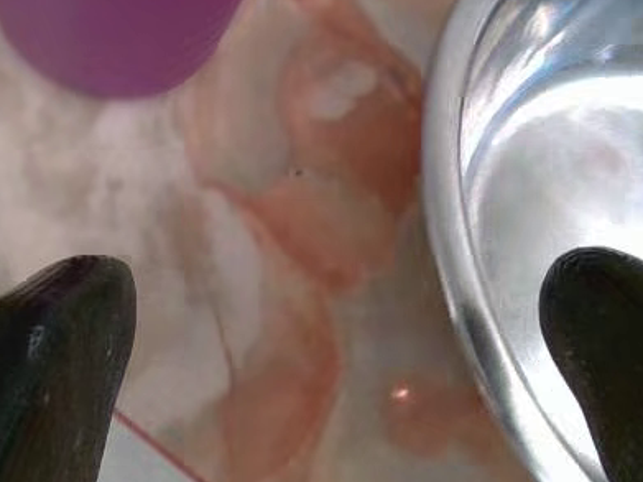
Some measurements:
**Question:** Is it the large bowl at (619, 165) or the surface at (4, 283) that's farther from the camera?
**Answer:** large bowl at (619, 165)

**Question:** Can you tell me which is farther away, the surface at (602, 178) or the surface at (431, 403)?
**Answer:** surface at (602, 178)

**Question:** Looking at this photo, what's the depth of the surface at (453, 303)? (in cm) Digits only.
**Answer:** 11.6

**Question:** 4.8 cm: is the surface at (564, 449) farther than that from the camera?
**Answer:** Yes.

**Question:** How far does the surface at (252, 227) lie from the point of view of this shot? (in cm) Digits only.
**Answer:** 15.1

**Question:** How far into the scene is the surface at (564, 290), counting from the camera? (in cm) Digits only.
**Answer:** 9.8

